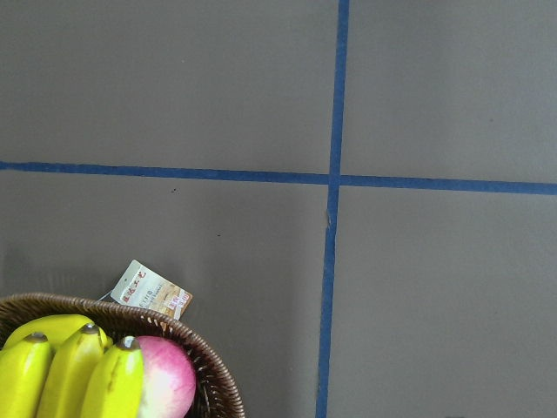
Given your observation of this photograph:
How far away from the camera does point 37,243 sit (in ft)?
1.392

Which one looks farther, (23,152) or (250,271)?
(23,152)

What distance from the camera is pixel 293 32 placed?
39.9 centimetres

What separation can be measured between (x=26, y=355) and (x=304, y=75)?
0.341 m

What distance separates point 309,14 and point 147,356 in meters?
0.349

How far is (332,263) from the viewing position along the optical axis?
0.382 m

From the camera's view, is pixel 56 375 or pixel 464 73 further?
pixel 464 73

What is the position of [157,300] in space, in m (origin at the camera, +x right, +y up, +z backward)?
(-0.120, -0.091, -0.394)

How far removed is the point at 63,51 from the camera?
432 mm

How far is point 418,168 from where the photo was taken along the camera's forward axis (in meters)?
0.376

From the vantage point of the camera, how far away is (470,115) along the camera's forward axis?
0.372 m

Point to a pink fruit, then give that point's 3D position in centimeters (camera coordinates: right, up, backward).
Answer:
(170, 380), at (-9.0, -14.1, -32.9)

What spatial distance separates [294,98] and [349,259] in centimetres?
16.4

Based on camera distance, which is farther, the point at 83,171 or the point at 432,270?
the point at 83,171

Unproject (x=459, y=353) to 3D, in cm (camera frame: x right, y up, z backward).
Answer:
(16.3, -13.2, -36.3)

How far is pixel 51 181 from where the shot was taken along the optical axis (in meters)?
0.426

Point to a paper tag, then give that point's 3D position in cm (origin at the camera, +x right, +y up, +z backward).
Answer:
[153,292], at (-12.4, -8.3, -39.5)

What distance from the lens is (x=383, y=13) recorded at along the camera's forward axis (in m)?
0.387

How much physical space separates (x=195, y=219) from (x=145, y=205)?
2.15 inches
